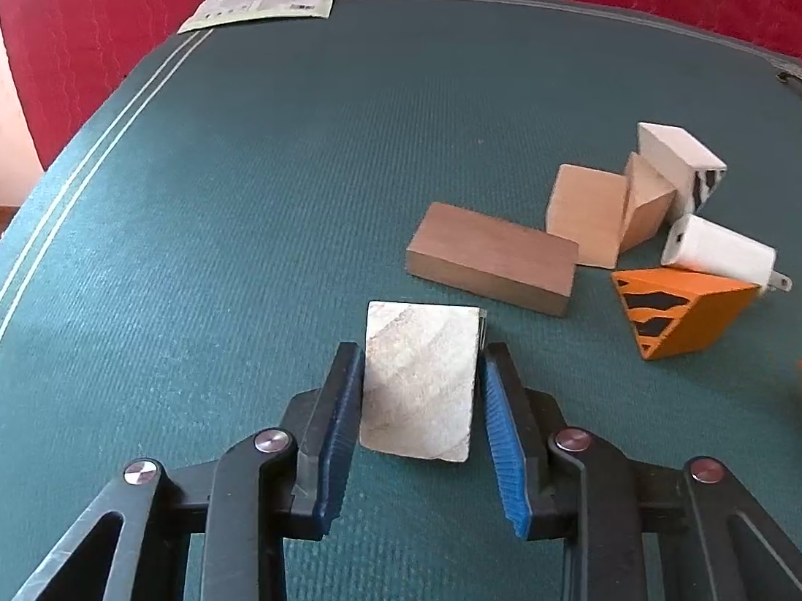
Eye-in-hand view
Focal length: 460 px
The location of the brown wooden block at (459, 247): how do I move the pale speckled stone-like block at (422, 349) there, using the camera's left/right, up/down and forward/back? Measure in centimetres.
=> right 1.2cm / up 2.5cm / forward 4.9cm
Is a finger opening of 6cm too small for the brown wooden block at (459, 247)? True or false?
=> false
